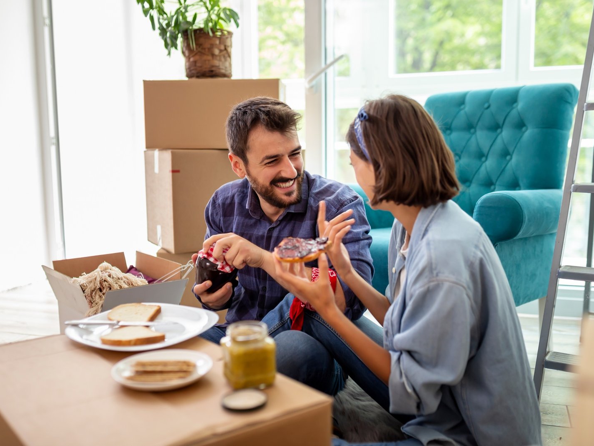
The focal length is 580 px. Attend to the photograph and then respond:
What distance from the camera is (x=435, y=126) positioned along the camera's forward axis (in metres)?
1.13

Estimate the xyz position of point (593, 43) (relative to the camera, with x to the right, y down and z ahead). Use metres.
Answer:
(0.90, -0.55, 1.80)

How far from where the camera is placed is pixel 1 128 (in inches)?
133

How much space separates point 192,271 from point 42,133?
70.0 inches

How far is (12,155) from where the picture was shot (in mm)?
3455

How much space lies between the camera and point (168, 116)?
102 inches

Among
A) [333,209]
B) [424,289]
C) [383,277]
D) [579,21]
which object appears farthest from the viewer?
[579,21]

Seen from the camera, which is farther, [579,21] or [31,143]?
[31,143]

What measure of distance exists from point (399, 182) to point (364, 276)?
0.49 metres

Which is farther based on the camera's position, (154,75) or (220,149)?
(154,75)

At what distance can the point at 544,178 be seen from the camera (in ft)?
7.83

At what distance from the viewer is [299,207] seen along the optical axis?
162 cm

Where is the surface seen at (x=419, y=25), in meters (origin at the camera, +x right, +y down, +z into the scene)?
(0.64, -1.04, 3.09)

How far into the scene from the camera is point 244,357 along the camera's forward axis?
0.82m

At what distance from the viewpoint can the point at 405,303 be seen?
1.05m

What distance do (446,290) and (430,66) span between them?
2362 millimetres

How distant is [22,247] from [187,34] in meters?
1.81

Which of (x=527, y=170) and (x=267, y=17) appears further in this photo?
(x=267, y=17)

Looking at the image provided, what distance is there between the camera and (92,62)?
12.4ft

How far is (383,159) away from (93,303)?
100cm

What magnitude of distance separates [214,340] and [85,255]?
8.65 ft

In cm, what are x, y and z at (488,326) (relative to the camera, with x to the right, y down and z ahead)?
(33, 18, 103)

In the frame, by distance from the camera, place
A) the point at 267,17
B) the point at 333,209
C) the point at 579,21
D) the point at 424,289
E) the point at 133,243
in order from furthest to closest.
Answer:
the point at 133,243 → the point at 267,17 → the point at 579,21 → the point at 333,209 → the point at 424,289
